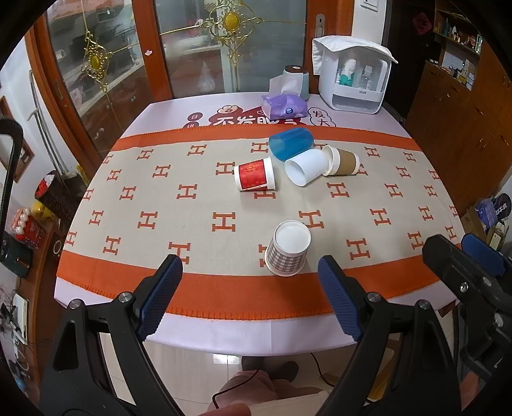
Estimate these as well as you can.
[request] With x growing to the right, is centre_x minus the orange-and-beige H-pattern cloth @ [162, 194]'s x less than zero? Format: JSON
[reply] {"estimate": "no"}
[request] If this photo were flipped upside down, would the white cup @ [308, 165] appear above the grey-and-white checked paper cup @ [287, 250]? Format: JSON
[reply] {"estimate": "no"}
